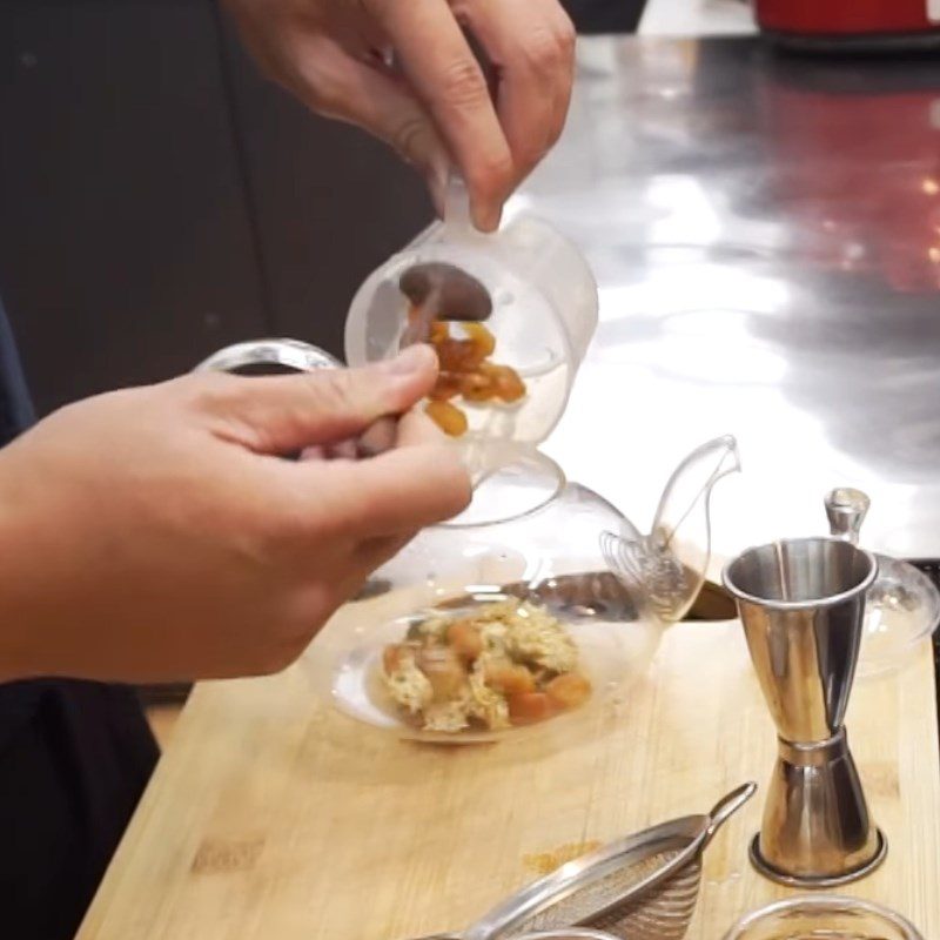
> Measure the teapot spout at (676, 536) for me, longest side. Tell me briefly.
0.067 meters end to end.
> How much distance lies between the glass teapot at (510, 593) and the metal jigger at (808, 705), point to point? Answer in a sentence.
I get 0.138 meters.
